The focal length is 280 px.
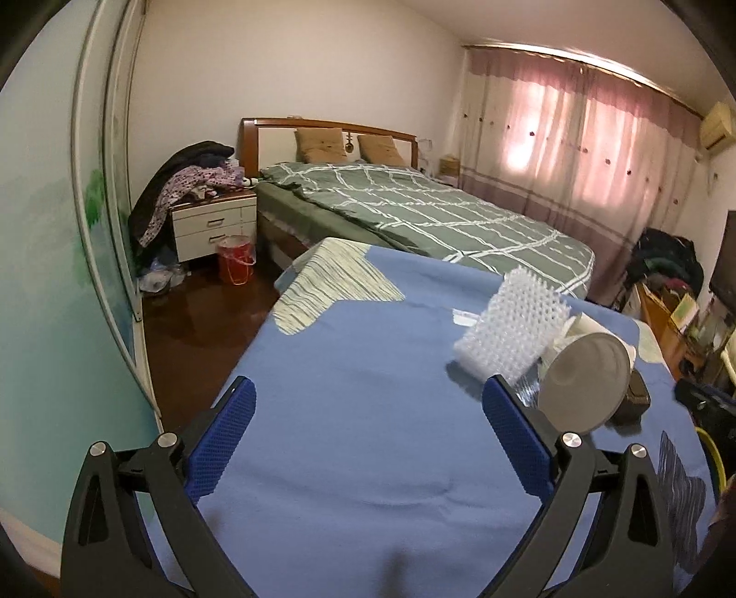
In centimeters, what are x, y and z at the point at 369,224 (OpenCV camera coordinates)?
(1.4, -32.4, 112.9)

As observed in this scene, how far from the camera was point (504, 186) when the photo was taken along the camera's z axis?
2.730m

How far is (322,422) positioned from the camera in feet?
0.588

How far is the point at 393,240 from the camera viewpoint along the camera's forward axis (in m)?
1.040

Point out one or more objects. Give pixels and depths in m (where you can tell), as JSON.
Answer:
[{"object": "white foam net sleeve", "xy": [511, 333]}, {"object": "tub", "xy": [584, 386], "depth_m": 0.166}, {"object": "red bucket", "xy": [236, 258], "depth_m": 1.545}, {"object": "nightstand", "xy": [213, 226], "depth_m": 1.538}]

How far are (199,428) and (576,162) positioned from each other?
3.254m

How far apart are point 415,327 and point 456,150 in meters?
3.535

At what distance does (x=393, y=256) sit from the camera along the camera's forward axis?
0.367m

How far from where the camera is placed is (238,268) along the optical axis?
157.5 cm

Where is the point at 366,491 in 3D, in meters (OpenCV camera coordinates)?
(0.000, 0.112, 0.141)

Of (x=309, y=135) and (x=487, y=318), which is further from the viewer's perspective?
(x=309, y=135)

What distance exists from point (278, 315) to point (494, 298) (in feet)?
0.706

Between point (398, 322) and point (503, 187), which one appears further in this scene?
point (503, 187)

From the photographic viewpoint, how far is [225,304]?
4.806 ft

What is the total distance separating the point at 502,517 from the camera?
4.93 inches

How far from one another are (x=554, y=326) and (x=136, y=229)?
203.4 cm

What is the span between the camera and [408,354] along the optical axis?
24.7 centimetres

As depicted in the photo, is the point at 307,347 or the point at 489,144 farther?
the point at 489,144
